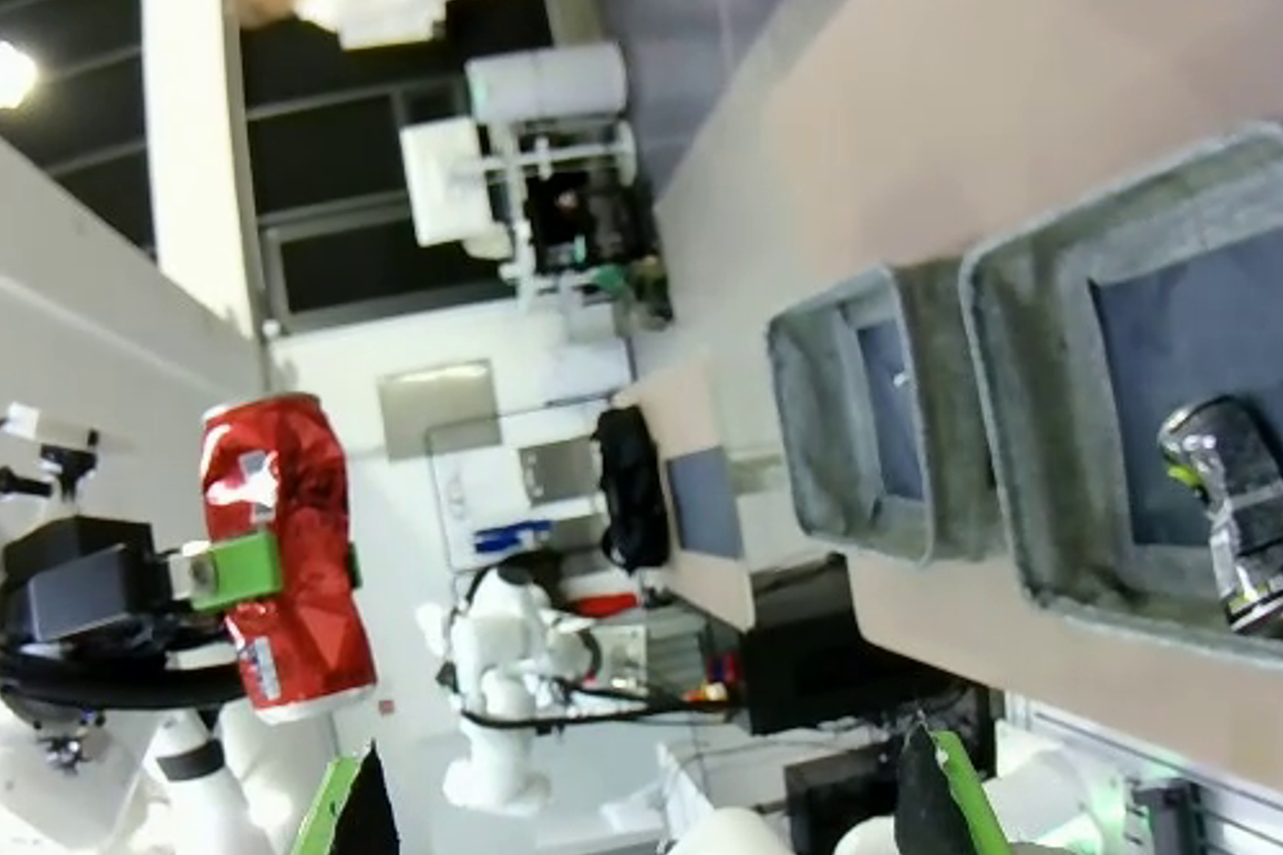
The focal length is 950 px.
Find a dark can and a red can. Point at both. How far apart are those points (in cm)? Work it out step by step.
Dark can: pixel (1214, 444), depth ≈ 37.5 cm
Red can: pixel (274, 462), depth ≈ 35.5 cm
Difference across the image ≈ 42.1 cm
Depth difference = 37.5 - 35.5 = 2.0 cm
Distance = √(difference across the image² + depth difference²) = √(42.1² + 2.0²) = 42.1 cm
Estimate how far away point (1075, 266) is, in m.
0.499
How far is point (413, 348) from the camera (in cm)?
566.7
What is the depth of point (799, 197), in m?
0.934
